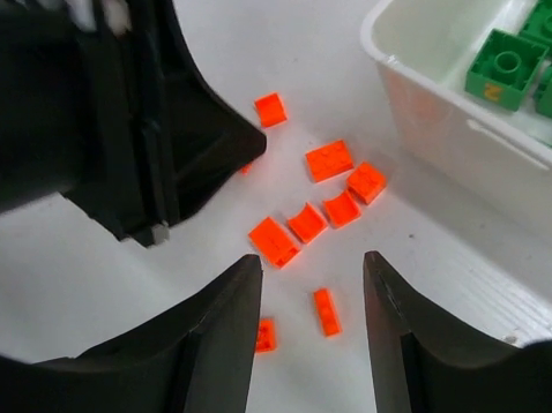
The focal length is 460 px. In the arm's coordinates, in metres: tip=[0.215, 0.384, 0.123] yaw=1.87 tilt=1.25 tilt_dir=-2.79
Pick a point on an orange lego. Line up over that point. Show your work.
Orange lego: at (329, 160)
Spot straight below the gripper: (350, 306)
Gap right in the picture ≈ -0.007 m
Gap up in the picture ≈ 0.078 m
Picture right, in the arm's axes = (cos(yaw), sin(yaw)) = (cos(1.87), sin(1.87)) = (-0.295, 0.956)
Picture up, in the arm's axes = (-sin(yaw), cos(yaw)) = (-0.956, -0.295)
Move = gap right × picture right + gap up × picture up = -0.007 × (-0.295, 0.956) + 0.078 × (-0.956, -0.295) = (-0.073, -0.030) m
Target = tip + move = (0.215, 0.384) + (-0.073, -0.030) = (0.142, 0.354) m
Distance to move = √((-0.073)² + (-0.030)²) = 0.079 m
Lined up before the move (within 0.02 m)? 0.079 ≥ 0.02, so no
